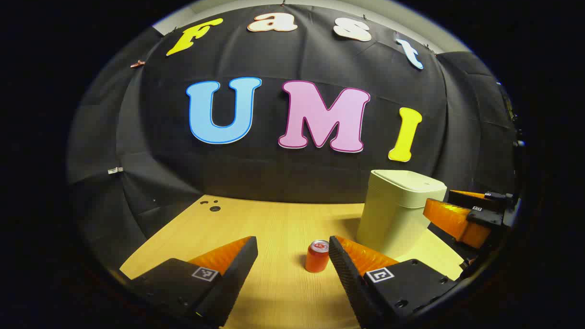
larger camera distance the orange pop can near (317, 256) or pixel (235, 271): the orange pop can near (317, 256)
the pale desktop bin near (397, 209) range from camera: 0.28 m
estimated depth of pixel (269, 211): 0.65 m
pixel (317, 277) distance to camera: 0.30 m
